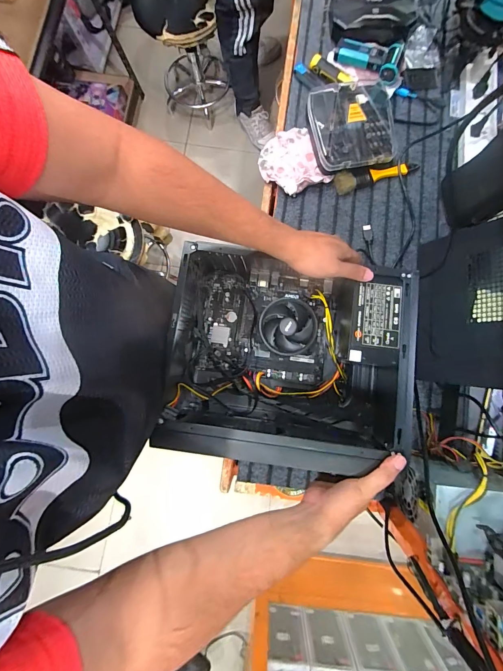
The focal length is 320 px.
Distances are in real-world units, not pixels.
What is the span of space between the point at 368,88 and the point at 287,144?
201 mm

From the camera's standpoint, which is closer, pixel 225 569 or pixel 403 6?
pixel 225 569

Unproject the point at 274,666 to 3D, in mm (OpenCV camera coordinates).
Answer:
(60, 733, 827)

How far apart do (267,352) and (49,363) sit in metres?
0.400

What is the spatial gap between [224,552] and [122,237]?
0.891 meters

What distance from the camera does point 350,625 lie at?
94.6 cm

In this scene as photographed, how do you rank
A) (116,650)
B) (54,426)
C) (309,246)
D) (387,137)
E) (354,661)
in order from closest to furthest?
(54,426), (116,650), (309,246), (387,137), (354,661)

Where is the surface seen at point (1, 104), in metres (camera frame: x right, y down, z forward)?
(-0.144, -0.136, 0.182)

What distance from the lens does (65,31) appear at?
129.4cm

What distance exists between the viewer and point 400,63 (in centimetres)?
60.1

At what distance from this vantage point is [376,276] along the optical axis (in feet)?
1.470

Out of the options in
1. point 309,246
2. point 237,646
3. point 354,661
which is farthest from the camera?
point 237,646

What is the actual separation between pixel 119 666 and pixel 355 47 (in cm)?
96.2

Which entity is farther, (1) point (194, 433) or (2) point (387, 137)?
(2) point (387, 137)

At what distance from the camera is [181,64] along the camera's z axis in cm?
139.3

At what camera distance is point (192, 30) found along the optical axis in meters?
1.012

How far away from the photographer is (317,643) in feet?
2.894

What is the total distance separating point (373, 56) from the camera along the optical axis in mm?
583

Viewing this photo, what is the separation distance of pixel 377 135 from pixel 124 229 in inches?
29.86

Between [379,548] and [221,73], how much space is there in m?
2.208

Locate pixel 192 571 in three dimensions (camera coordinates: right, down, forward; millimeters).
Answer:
(-53, 222, 347)

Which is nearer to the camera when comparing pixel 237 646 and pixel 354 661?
pixel 354 661

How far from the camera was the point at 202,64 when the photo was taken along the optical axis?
138.4 centimetres
